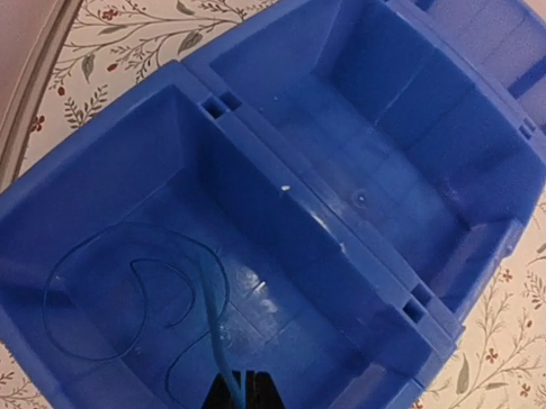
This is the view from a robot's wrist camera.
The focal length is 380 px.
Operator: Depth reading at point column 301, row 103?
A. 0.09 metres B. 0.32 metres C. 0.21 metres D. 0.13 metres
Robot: B.
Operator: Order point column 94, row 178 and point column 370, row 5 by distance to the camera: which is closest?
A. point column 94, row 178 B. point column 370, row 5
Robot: A.
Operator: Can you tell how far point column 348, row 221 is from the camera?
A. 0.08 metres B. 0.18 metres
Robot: B.
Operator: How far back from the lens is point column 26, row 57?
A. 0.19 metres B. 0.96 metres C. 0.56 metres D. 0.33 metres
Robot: D.
